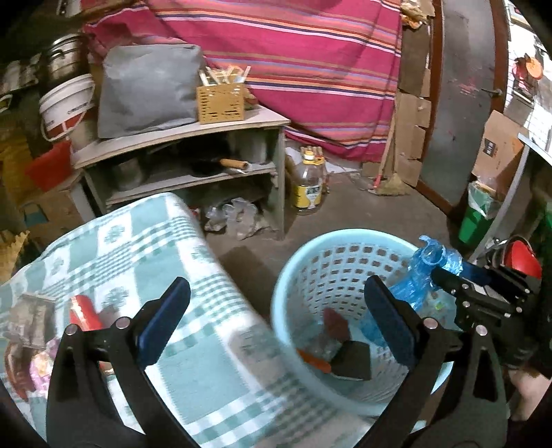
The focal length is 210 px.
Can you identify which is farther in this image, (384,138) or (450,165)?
(384,138)

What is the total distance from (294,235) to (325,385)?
2.937 ft

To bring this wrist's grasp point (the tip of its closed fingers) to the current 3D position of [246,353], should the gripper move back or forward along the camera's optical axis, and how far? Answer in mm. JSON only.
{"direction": "forward", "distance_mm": 49}

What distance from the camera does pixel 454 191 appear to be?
1.078 m

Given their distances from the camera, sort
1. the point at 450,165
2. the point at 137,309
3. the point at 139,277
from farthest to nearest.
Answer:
the point at 450,165 → the point at 139,277 → the point at 137,309

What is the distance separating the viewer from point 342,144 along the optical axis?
4.073 feet

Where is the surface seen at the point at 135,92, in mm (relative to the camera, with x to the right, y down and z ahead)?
(-473, -429, 508)

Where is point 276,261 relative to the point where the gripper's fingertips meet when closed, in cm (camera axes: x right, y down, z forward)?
(0.4, 14.7, 78.1)

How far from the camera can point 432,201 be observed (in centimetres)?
127.6

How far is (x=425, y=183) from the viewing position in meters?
1.300

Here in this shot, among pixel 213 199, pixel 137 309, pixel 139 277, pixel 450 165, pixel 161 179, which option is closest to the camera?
pixel 137 309

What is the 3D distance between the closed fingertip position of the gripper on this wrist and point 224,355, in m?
0.124

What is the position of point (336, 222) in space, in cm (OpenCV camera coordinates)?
(32.8, 1.3, 111.4)

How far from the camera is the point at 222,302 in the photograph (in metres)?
0.225

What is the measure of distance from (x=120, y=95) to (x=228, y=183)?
64.0 centimetres

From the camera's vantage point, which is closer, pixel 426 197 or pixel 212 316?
pixel 212 316

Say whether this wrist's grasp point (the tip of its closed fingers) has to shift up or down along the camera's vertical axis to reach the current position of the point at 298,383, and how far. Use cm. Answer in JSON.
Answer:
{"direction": "down", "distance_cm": 11.7}

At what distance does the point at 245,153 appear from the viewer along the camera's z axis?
800 mm

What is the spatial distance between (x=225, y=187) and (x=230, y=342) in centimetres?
85.3

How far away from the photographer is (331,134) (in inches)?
45.53

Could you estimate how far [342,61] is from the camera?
87.6 centimetres

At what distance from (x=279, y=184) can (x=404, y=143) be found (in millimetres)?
1143

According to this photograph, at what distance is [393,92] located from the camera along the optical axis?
1.111 m

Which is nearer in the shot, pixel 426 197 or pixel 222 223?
pixel 222 223

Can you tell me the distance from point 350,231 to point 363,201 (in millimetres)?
1076

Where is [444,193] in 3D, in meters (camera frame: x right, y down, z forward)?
(1.208, -0.187, 1.165)

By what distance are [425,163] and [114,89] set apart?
1.848 metres
